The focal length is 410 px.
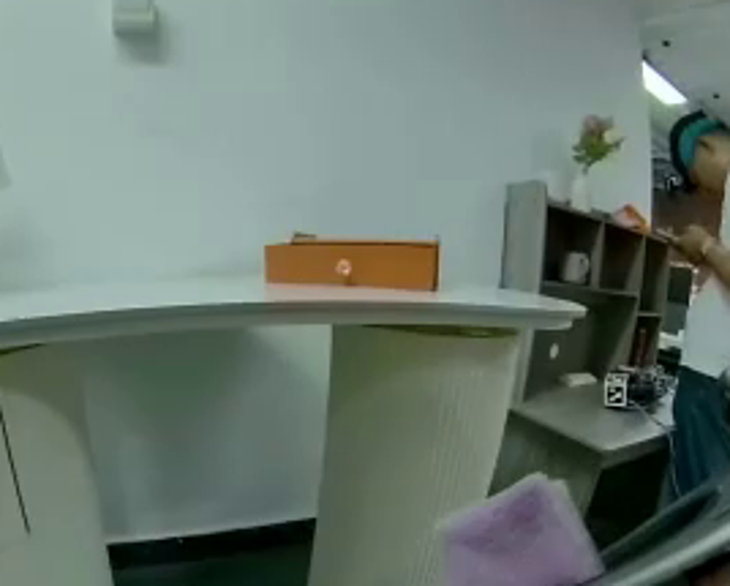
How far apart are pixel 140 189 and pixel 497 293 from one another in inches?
27.30

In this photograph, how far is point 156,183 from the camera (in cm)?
79.7

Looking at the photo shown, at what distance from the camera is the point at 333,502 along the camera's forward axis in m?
0.624

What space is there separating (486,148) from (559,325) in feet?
2.725

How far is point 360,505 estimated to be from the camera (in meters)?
0.584

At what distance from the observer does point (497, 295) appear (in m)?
0.630

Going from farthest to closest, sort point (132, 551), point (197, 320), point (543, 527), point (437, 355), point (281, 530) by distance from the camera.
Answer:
1. point (281, 530)
2. point (132, 551)
3. point (437, 355)
4. point (197, 320)
5. point (543, 527)

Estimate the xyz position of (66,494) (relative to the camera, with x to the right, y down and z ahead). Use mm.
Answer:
(-368, 252, 385)

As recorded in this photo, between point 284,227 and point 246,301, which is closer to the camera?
point 246,301

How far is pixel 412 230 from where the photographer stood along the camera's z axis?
113.0cm

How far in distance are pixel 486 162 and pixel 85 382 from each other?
3.914ft

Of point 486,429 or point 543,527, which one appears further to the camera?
point 486,429

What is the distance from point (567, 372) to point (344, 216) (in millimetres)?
1034

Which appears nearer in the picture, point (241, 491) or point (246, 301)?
point (246, 301)

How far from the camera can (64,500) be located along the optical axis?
0.378m

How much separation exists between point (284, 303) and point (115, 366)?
23.30 inches

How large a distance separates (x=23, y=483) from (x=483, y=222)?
1.241 m

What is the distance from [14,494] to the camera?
0.303m

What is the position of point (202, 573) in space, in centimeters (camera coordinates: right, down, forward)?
(-36.8, 71.4, 83.5)

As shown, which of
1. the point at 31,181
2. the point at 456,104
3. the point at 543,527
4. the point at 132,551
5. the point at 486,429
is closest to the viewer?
the point at 543,527

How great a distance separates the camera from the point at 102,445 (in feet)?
2.452

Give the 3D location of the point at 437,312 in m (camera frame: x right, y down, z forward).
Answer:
(0.077, 0.019, 0.469)

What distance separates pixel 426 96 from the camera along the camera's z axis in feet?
3.707
